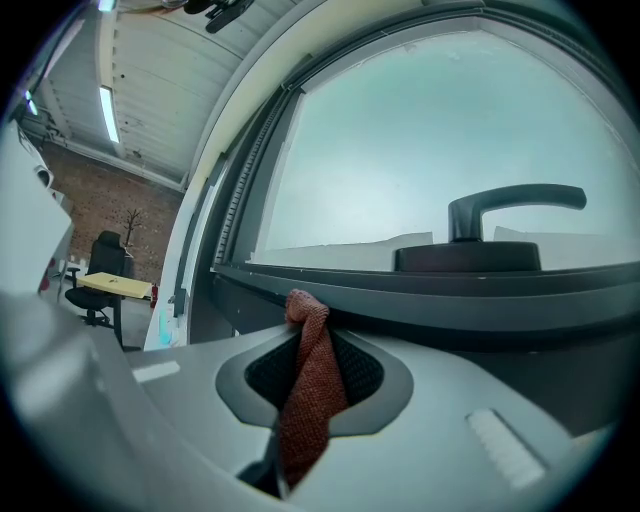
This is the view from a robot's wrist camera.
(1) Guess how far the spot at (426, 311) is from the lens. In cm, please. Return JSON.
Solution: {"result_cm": 6.2}
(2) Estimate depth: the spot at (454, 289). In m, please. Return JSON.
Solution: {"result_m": 0.069}
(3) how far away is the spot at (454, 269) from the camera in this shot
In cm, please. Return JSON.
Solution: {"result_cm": 8.7}
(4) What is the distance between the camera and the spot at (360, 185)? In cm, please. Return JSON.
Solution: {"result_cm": 22.0}
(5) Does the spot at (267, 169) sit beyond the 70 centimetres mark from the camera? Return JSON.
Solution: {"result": false}
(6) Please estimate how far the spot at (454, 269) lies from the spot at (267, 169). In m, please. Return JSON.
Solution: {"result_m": 0.464}
